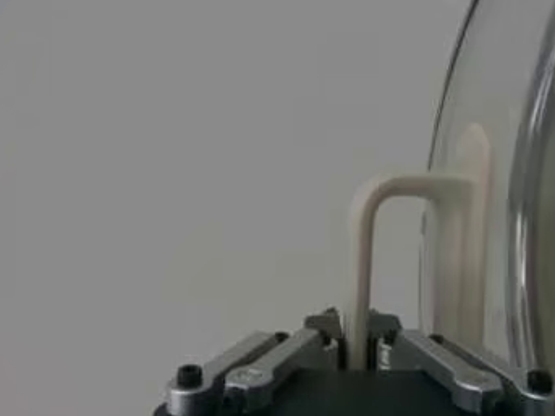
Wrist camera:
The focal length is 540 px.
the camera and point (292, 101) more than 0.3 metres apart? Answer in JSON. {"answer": true}
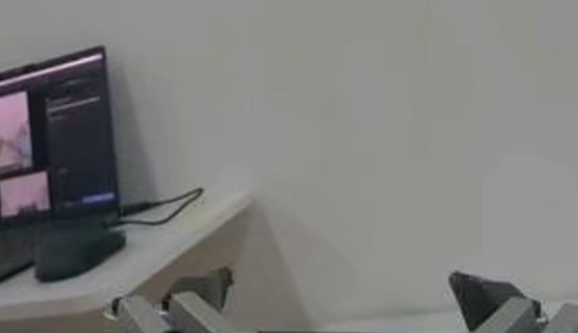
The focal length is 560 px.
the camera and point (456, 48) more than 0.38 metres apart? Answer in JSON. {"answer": true}
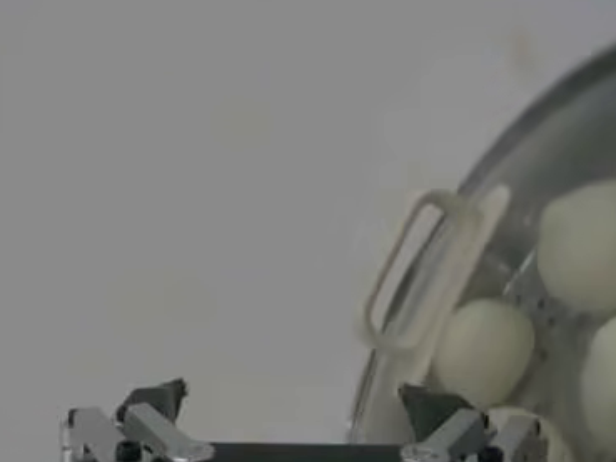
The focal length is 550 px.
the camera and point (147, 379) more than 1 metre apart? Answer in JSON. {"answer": false}
